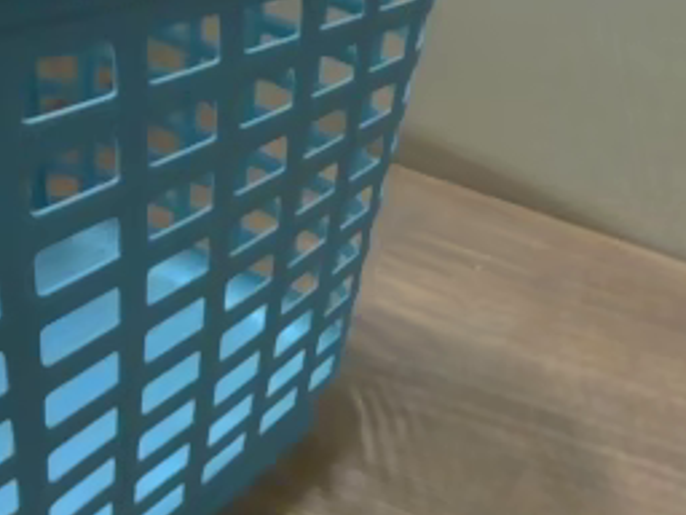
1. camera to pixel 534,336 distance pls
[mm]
548 millimeters
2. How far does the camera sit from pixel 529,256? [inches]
24.8 inches
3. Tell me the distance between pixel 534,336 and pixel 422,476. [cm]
15.1 centimeters
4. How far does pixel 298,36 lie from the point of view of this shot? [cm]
27.3 centimeters
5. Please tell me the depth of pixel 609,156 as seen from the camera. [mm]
650 millimeters
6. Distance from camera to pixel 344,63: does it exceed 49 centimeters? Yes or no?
No
